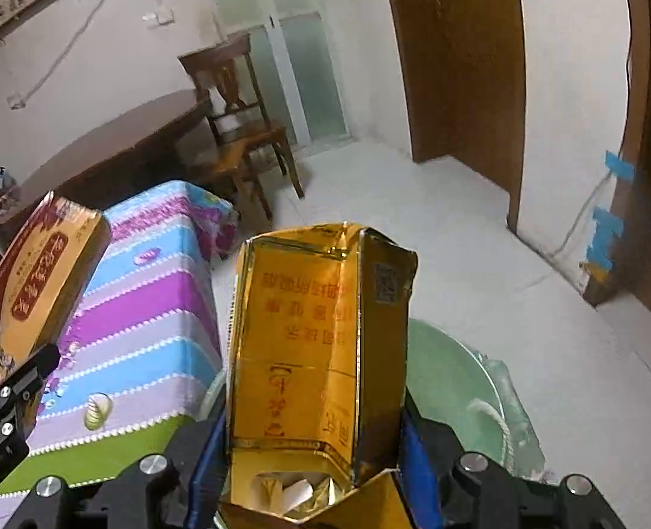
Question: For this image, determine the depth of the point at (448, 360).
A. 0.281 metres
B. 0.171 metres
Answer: A. 0.281 metres

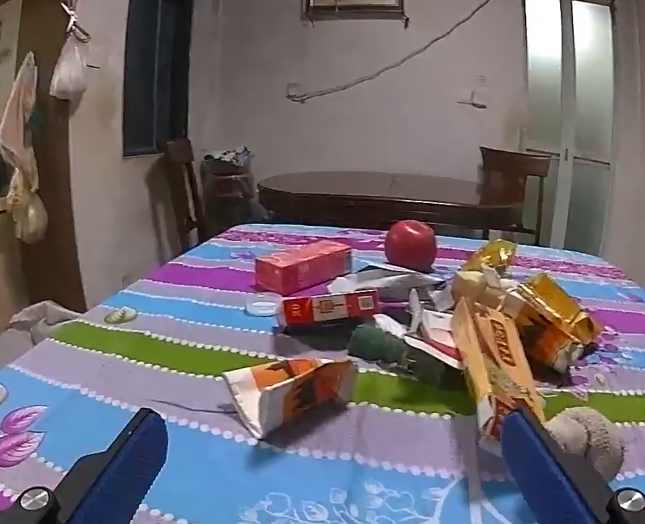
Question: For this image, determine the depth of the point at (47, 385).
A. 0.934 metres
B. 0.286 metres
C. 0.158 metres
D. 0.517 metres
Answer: B. 0.286 metres

